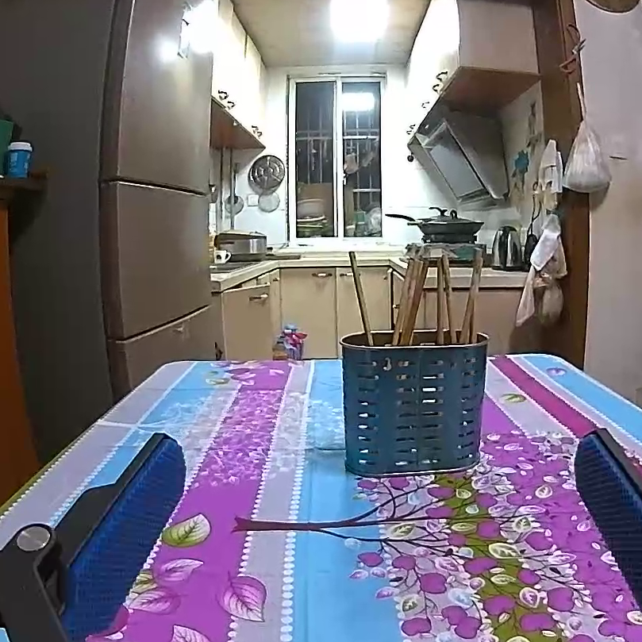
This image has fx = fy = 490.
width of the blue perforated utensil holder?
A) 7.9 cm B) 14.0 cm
B) 14.0 cm
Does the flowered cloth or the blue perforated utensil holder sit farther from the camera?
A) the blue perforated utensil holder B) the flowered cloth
A) the blue perforated utensil holder
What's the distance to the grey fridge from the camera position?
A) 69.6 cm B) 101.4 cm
B) 101.4 cm
